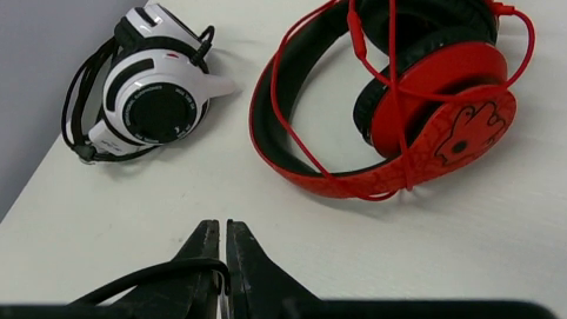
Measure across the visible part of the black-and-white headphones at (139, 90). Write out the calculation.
Real span ≈ 16.7 cm
Endpoints: (75, 151), (197, 36)
Span in the image = sqrt((197 - 75)^2 + (151 - 36)^2) = 168 px
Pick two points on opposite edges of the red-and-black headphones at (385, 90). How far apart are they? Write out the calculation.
Real span ≈ 17.8 cm
Endpoints: (271, 166), (512, 7)
Span in the image = sqrt((512 - 271)^2 + (166 - 7)^2) = 289 px
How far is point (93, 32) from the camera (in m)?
0.64
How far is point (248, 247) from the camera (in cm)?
11.5
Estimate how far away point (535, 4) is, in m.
0.32
